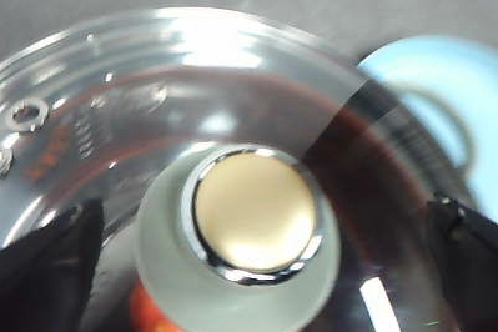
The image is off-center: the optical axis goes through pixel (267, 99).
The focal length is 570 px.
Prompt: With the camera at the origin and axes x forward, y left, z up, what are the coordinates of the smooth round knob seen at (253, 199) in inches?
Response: 7.1, 0.2, -1.3

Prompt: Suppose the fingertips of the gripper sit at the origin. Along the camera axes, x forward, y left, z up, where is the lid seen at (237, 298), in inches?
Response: 2.1, 0.4, -1.5

